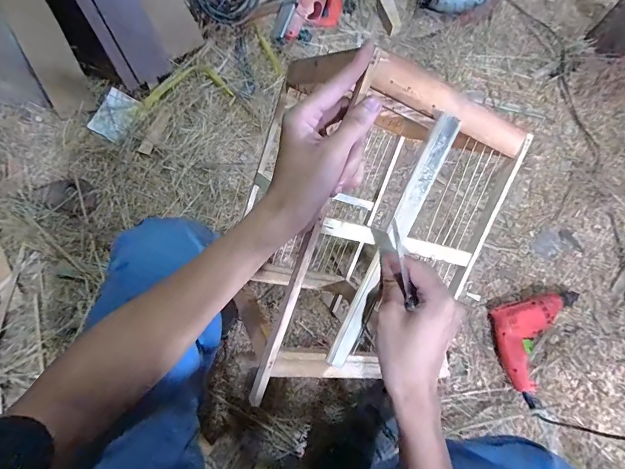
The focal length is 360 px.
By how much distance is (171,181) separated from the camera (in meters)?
0.920

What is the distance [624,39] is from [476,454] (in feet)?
3.632

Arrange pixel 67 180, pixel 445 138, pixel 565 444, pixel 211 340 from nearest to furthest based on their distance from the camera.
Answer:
pixel 445 138, pixel 211 340, pixel 565 444, pixel 67 180

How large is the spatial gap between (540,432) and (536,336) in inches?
7.64

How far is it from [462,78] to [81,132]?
42.13 inches

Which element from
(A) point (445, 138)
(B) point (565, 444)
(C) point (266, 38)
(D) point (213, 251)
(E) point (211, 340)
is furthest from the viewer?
(C) point (266, 38)

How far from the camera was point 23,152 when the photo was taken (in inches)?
36.97

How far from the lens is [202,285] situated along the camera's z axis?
0.935 ft

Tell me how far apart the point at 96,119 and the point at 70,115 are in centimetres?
6.8

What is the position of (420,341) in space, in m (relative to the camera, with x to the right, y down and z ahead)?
(0.092, 0.091, 0.306)

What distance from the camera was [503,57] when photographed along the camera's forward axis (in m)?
1.035

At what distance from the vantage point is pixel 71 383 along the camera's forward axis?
0.273 meters

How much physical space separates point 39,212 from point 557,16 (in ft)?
5.008

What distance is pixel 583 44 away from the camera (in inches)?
39.83

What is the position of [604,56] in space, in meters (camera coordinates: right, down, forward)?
(0.792, -0.484, 0.971)

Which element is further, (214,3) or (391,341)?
(214,3)

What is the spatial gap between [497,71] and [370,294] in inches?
38.51

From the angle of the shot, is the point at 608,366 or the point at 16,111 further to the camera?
the point at 16,111

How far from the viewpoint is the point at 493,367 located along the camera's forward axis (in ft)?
2.626

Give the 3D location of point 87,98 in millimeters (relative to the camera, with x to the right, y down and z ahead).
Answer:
(-613, -370, 973)

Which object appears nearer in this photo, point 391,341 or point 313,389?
point 391,341

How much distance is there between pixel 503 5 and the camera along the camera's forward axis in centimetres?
109.6

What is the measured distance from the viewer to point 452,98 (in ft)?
1.062
